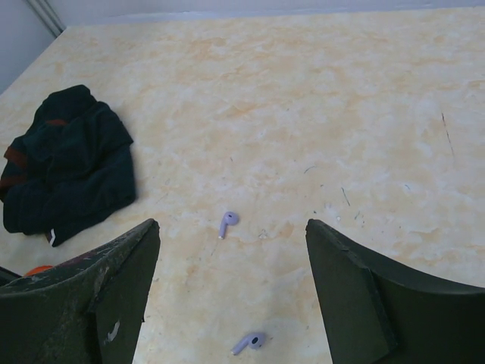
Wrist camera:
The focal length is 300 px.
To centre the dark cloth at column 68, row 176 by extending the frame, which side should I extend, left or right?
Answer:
left
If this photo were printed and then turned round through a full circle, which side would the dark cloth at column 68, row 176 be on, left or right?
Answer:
left
